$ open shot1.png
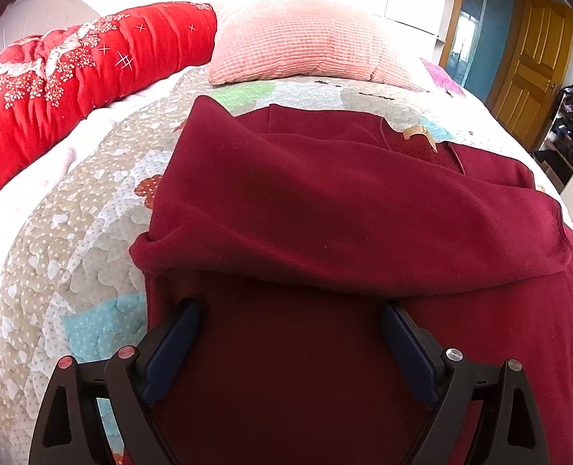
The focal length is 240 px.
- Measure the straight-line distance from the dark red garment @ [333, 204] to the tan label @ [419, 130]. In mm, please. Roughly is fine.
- about 168 mm
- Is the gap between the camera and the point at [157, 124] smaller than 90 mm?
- no
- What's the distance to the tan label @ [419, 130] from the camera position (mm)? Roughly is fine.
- about 208 mm
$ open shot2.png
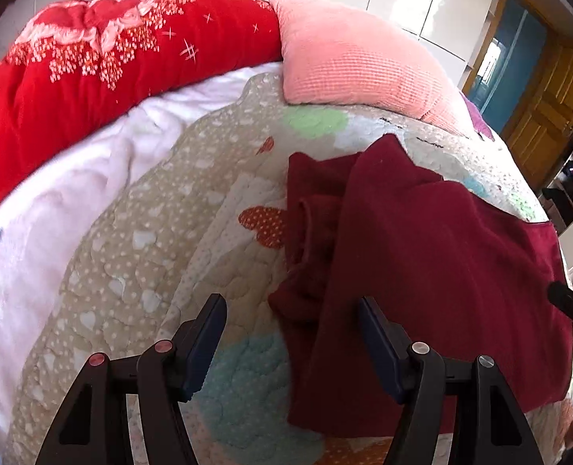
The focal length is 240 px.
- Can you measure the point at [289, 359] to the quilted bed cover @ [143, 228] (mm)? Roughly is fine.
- about 136 mm
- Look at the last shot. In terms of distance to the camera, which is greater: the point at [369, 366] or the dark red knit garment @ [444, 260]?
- the dark red knit garment @ [444, 260]
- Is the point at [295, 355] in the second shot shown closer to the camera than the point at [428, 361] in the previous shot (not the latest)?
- no
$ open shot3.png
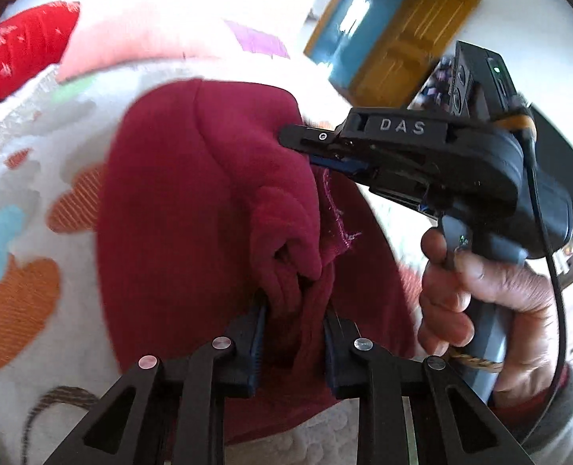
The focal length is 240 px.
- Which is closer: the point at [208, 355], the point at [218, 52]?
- the point at [208, 355]
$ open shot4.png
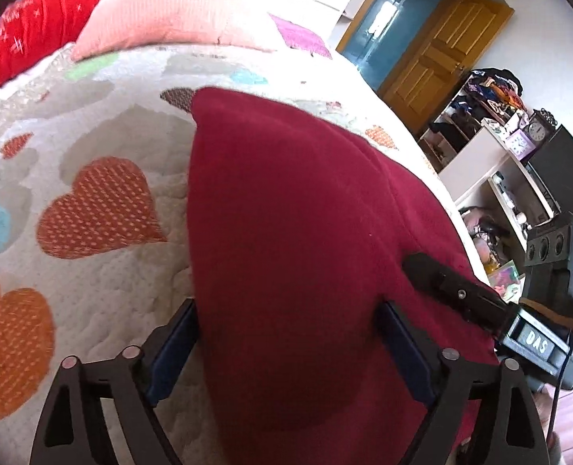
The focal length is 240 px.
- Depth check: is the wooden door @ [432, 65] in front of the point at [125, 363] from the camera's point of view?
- no
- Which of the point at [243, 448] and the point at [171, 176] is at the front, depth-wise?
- the point at [243, 448]
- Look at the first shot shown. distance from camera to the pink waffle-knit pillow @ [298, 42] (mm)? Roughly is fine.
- about 271 mm
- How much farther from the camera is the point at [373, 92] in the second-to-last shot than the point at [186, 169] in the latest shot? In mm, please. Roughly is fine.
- 2246 mm
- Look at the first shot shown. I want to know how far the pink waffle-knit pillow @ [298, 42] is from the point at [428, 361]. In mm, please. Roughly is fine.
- about 379 mm
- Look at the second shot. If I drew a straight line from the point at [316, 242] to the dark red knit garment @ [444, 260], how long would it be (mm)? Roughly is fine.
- about 107 mm
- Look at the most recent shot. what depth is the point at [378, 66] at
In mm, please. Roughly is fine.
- about 2463 mm
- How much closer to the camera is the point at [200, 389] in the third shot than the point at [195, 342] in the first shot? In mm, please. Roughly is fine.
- 42 mm
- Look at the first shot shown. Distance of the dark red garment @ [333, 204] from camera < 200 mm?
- yes
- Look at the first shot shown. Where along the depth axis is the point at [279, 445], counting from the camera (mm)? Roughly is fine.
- about 68 mm
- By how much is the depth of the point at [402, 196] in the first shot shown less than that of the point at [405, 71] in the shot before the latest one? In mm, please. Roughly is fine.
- 1793 mm
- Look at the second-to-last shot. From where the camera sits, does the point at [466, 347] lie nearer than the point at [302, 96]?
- yes
